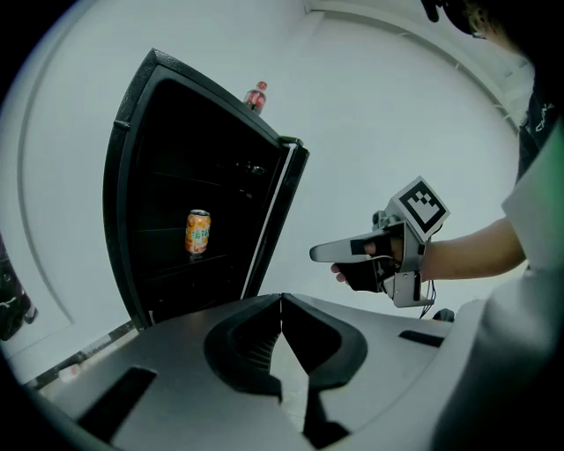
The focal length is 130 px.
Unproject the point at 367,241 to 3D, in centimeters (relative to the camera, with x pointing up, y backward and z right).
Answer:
(-1.9, -14.2, 10.2)

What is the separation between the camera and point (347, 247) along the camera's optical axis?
153 millimetres

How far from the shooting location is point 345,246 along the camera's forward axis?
15.4 cm

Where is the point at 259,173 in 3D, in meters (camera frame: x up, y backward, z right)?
(0.151, -0.371, -0.067)

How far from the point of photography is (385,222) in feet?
0.53

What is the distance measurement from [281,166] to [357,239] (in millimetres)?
300

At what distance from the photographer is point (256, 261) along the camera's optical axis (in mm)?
442

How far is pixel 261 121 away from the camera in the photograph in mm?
247

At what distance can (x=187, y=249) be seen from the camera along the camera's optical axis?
329mm

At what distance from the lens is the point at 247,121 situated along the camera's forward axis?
0.726ft

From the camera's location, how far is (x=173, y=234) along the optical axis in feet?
1.36

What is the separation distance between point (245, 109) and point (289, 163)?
0.610 feet

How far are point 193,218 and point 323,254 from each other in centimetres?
32.2

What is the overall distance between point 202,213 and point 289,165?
0.28 m

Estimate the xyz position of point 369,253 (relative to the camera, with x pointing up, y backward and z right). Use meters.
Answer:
(-0.033, -0.142, 0.105)

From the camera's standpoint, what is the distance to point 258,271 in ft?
1.49

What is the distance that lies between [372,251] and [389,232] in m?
0.03
